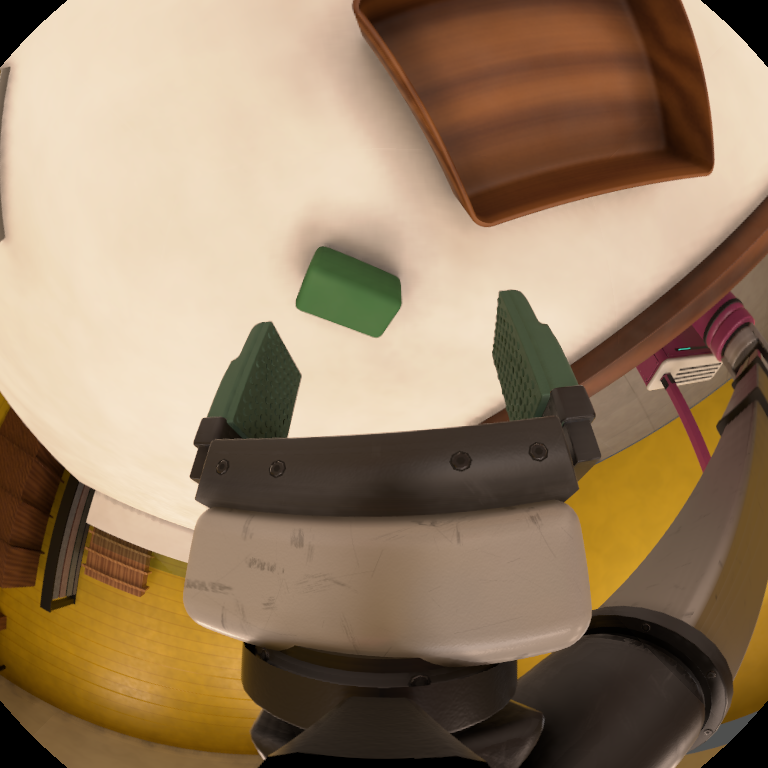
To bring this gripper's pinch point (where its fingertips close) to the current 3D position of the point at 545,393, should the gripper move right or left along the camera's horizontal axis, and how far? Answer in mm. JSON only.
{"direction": "right", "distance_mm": 44}

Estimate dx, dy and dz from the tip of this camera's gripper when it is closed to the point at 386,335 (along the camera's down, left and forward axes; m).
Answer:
(-0.024, -0.001, 0.143)

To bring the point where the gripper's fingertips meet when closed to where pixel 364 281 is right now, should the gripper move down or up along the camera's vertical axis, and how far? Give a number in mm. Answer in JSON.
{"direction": "up", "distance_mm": 48}

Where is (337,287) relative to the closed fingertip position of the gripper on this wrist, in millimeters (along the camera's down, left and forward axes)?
(-42, 32, 58)

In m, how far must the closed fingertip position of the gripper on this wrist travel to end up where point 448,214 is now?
0.119

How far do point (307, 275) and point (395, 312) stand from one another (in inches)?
2.57

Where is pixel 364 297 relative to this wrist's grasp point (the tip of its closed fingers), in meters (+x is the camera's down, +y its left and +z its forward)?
(-0.037, 0.014, 0.064)

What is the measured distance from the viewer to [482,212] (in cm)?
14.6

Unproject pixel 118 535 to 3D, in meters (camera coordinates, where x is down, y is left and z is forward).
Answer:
(0.943, 1.652, 1.171)

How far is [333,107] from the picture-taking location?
4.90 inches

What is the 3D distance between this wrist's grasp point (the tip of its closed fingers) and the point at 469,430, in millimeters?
73

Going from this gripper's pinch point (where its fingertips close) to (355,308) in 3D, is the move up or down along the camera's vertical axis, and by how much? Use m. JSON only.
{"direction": "up", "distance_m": 0.031}

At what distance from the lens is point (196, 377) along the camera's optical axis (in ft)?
1.057

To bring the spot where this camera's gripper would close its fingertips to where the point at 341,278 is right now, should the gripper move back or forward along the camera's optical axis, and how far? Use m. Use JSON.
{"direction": "forward", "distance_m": 0.056}

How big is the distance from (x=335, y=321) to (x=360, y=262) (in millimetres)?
48

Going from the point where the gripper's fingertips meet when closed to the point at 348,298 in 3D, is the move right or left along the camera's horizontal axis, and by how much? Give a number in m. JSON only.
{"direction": "left", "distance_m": 0.025}

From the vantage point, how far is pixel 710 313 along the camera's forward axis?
550 mm

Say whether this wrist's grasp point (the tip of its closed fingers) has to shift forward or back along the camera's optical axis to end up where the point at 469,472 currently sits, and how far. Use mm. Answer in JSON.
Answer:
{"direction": "back", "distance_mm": 70}

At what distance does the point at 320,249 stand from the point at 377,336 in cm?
7.7

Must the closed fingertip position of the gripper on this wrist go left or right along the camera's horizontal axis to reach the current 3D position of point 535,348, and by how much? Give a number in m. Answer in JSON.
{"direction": "right", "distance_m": 0.046}
